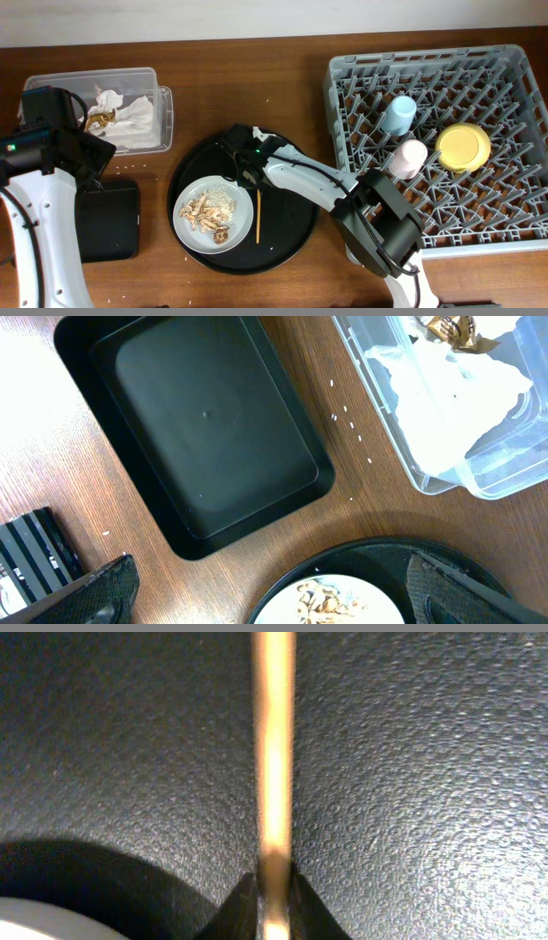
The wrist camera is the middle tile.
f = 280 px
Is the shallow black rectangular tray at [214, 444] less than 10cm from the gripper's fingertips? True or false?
false
